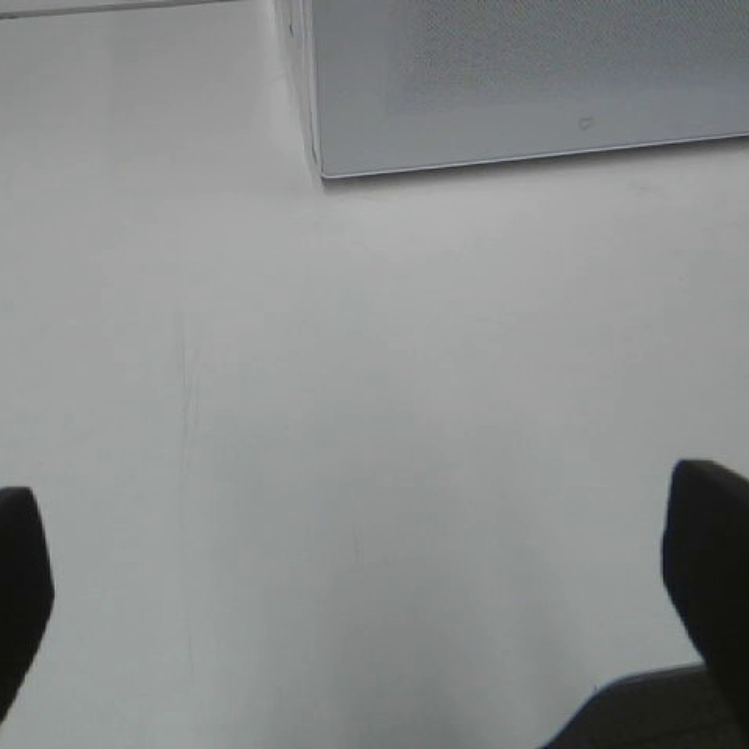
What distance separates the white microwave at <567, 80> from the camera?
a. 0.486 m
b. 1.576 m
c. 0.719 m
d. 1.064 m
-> a
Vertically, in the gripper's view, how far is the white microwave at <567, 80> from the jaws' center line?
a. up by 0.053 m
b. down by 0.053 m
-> a
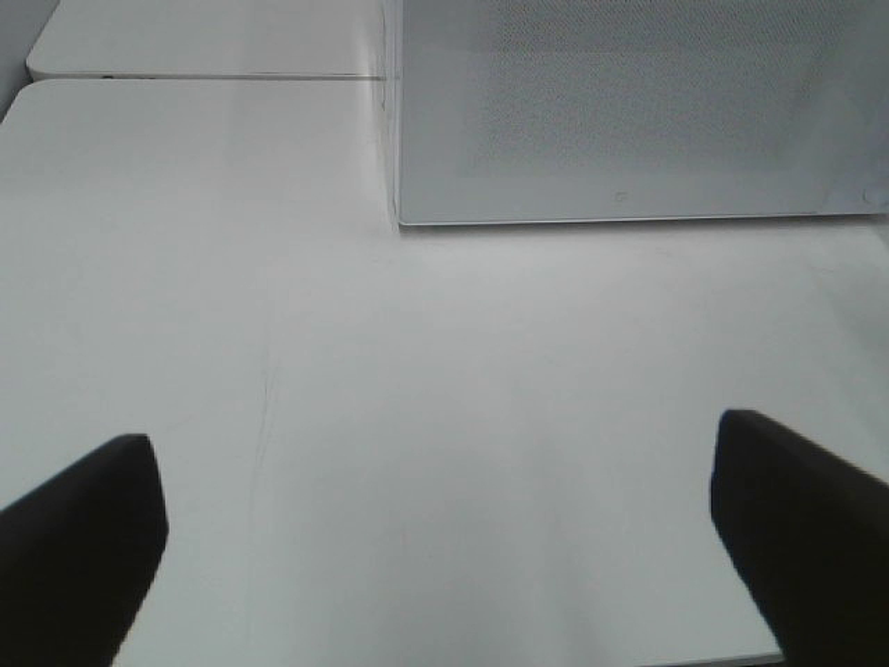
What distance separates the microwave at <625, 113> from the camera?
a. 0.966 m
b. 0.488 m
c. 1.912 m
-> b
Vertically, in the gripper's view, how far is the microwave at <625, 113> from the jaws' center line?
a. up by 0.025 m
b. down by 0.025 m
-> a
